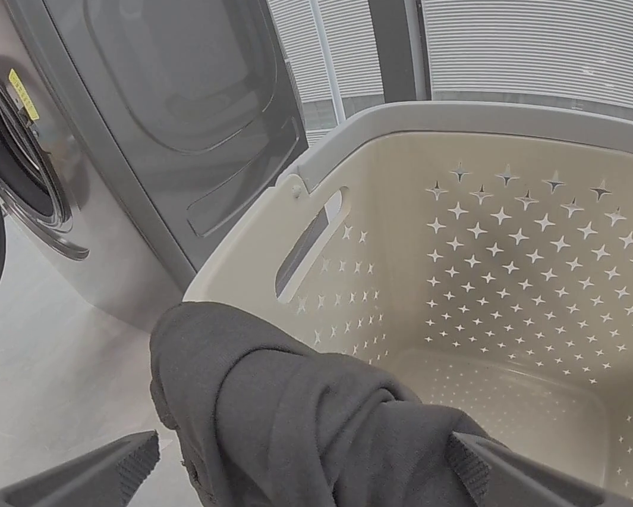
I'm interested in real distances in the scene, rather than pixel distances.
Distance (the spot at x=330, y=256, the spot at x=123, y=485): 19.6 centimeters
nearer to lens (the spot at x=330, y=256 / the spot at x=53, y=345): The spot at x=330, y=256
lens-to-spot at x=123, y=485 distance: 6.7 centimeters
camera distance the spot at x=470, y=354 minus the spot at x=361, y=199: 15.5 centimeters
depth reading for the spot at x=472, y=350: 41.0 centimeters
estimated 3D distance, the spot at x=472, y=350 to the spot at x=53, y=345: 100.1 centimeters
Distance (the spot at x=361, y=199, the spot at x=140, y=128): 22.8 centimeters
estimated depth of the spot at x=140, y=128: 27.2 centimeters
